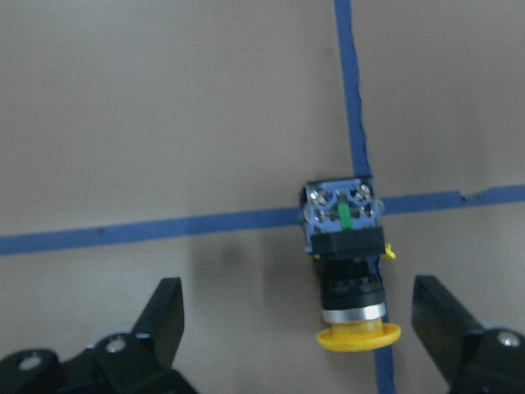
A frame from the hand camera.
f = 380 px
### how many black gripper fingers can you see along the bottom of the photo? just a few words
two

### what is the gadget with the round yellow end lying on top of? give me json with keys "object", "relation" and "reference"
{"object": "gadget with the round yellow end", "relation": "on", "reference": "taped grey surface"}

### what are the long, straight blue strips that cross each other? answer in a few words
blue tape

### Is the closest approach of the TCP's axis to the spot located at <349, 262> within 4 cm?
Yes.

